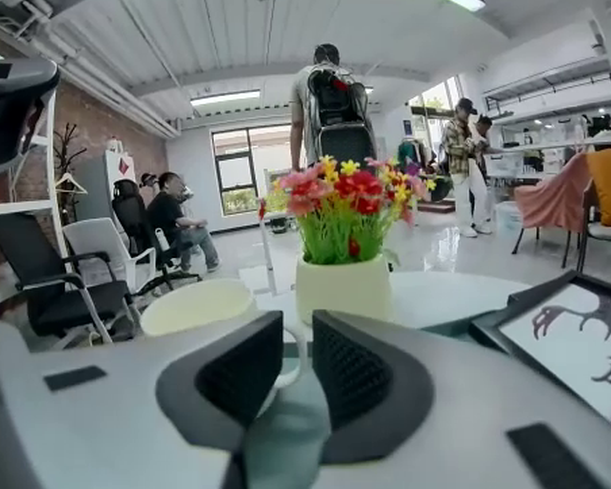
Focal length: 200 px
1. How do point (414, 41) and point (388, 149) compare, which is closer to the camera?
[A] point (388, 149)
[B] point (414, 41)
[B]
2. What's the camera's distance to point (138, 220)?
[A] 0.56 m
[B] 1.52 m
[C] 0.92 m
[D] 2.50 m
[B]
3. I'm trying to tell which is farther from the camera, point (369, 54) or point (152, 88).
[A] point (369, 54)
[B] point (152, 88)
[A]
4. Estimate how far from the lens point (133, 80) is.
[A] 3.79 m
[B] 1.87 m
[B]
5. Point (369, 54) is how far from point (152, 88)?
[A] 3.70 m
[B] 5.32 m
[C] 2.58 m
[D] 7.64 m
[A]
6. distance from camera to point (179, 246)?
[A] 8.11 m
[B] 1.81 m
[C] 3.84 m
[B]
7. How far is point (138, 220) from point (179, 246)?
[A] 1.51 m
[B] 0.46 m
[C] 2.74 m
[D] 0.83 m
[B]
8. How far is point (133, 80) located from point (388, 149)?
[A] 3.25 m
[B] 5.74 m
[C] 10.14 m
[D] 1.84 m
[B]
